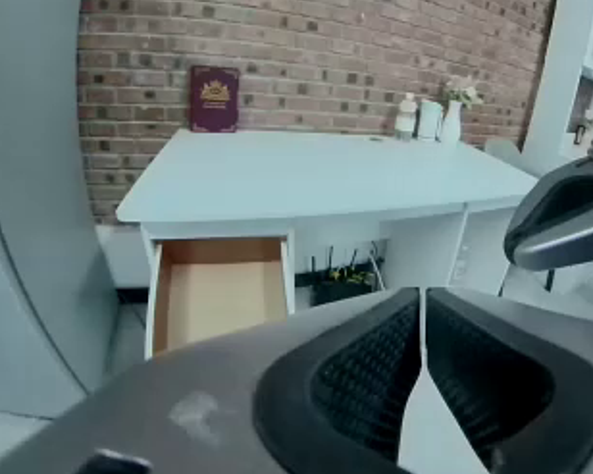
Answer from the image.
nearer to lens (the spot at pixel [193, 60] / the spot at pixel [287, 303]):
The spot at pixel [287, 303].
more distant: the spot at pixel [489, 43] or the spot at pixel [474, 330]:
The spot at pixel [489, 43].
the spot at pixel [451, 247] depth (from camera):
86.9 cm.
